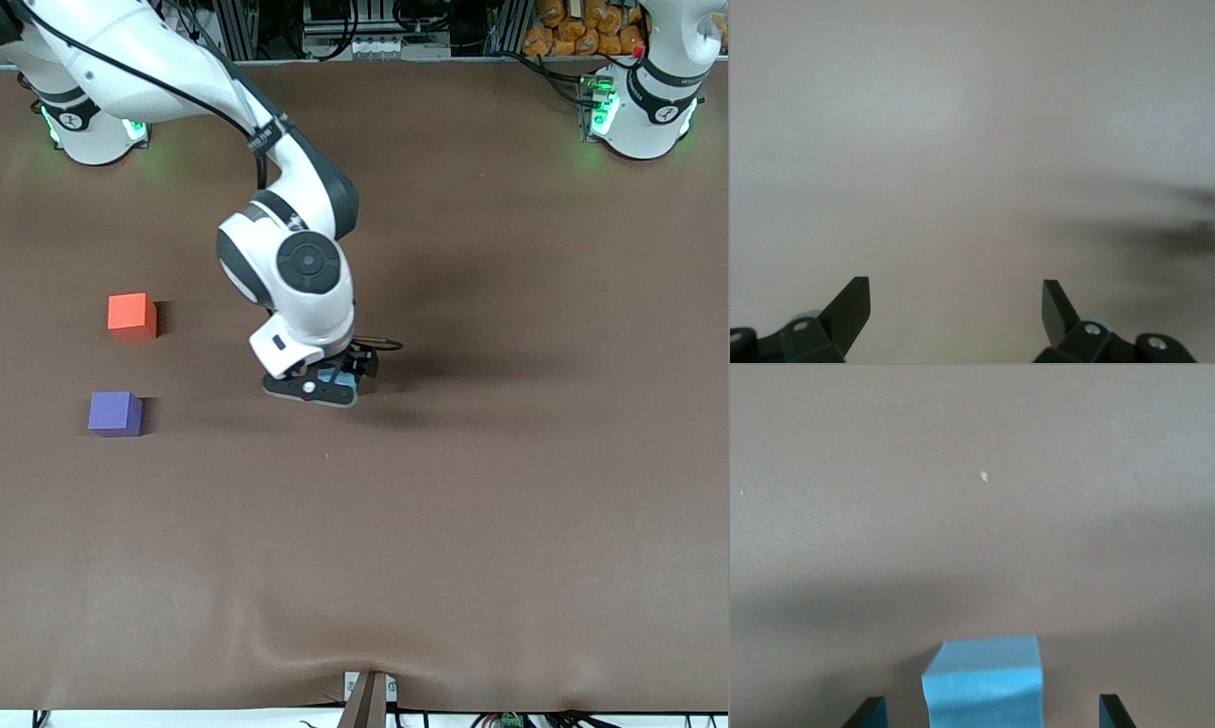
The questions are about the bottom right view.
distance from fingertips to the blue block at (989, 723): 1.1 cm.
